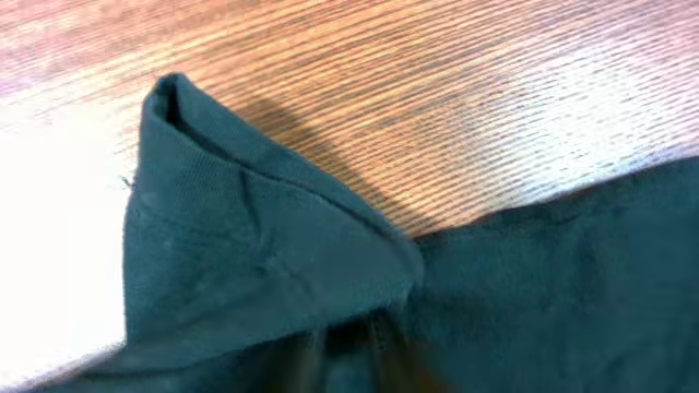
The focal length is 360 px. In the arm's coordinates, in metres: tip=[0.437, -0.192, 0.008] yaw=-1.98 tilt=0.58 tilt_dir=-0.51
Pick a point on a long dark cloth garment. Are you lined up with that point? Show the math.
Long dark cloth garment: at (540, 299)
Spot straight below the gripper: (345, 317)
Error right in the image: about 0.063 m
Error up in the image: about 0.003 m
Image right, in the arm's axes = (cos(yaw), sin(yaw)) = (cos(-1.98), sin(-1.98)) = (-0.398, -0.917)
Image up, in the arm's axes = (-sin(yaw), cos(yaw)) = (0.917, -0.398)
Move = error right * image right + error up * image up = 0.063 * (-0.398, -0.917) + 0.003 * (0.917, -0.398) = (-0.022, -0.059) m
Goal = tip + move = (0.437, -0.192) + (-0.022, -0.059) = (0.415, -0.251) m
Distance to move = sqrt((-0.022)^2 + (-0.059)^2) = 0.063 m
Lined up (within 0.02 m)? 0.063 >= 0.02, so no
